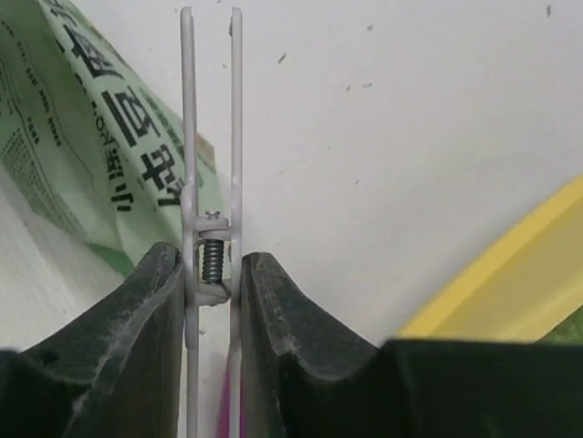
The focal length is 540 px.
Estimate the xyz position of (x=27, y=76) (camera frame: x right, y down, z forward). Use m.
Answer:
(-0.146, -0.079, 0.277)

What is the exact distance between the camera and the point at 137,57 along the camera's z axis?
414 mm

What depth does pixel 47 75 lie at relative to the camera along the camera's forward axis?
267 mm

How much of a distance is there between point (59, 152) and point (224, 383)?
189 millimetres

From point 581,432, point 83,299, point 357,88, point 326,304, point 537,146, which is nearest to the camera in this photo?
point 581,432

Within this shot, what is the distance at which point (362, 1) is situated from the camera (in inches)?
19.38

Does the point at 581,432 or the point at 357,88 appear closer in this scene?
the point at 581,432

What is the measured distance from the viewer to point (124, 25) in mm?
419

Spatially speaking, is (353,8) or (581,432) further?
(353,8)

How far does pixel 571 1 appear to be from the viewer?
56.5cm

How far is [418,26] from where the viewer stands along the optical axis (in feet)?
1.646

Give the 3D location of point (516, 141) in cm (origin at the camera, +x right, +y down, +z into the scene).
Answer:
(19.5, -6.9, 49.4)

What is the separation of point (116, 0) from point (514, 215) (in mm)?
377

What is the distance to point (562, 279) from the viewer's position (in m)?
0.302

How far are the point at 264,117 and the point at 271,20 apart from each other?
95 millimetres

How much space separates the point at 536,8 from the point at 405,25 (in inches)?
5.84

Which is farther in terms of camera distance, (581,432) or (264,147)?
(264,147)

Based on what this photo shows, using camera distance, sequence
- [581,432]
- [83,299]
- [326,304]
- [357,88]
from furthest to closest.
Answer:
[357,88] → [326,304] → [83,299] → [581,432]

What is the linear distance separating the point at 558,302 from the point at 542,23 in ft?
1.187

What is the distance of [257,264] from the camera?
5.00 inches

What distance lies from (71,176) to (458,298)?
237 mm

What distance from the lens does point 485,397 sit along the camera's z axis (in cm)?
3.4

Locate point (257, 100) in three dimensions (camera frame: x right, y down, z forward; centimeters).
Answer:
(-2.8, -9.7, 43.4)
